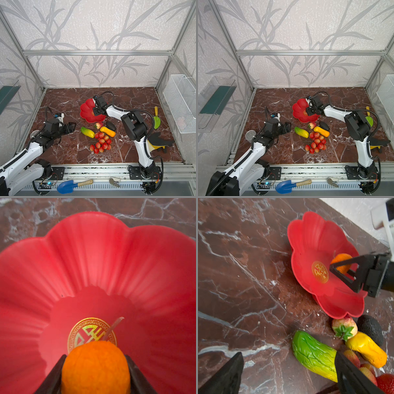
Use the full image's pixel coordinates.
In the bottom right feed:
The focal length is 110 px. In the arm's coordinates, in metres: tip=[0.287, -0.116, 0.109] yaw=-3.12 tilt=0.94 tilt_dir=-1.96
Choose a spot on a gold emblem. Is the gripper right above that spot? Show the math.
Gold emblem: at (320, 271)
Spot straight below the gripper: (257, 350)
Gap right in the picture ≈ 0.150 m
Gap up in the picture ≈ 0.178 m
Picture right, in the arm's axes = (cos(yaw), sin(yaw)) = (cos(-3.12), sin(-3.12)) = (-1.000, -0.022)
Picture up, in the arm's axes = (-sin(yaw), cos(yaw)) = (0.022, -1.000)
Move = gap right × picture right + gap up × picture up = 0.150 × (-1.000, -0.022) + 0.178 × (0.022, -1.000) = (-0.146, -0.181) m
New position = tip + move = (0.287, -0.116) + (-0.146, -0.181) = (0.141, -0.297) m
Distance to move = √((-0.146)² + (-0.181)²) = 0.233 m
Lined up (within 0.02 m)? 0.233 ≥ 0.02, so no
